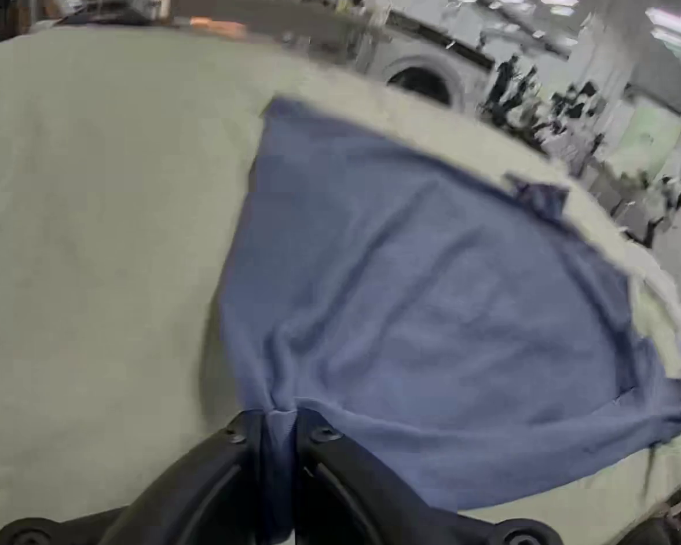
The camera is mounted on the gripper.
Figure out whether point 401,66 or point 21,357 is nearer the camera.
point 21,357

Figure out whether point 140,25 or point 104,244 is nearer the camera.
point 104,244

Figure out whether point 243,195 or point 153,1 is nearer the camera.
point 243,195

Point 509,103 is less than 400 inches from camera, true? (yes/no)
yes

